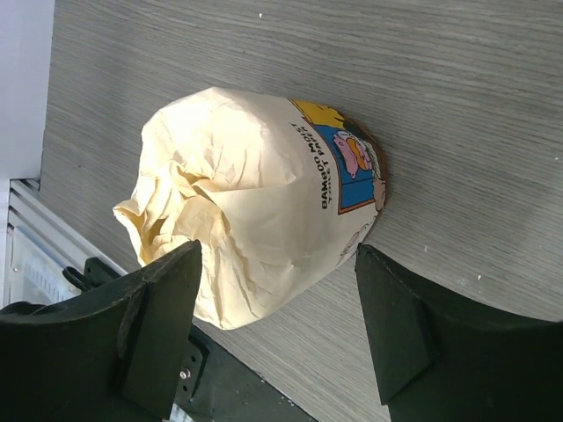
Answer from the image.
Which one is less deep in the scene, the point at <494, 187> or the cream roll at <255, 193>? cream roll at <255, 193>
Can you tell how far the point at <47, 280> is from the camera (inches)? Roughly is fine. 19
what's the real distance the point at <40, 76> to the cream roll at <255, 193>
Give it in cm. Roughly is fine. 46
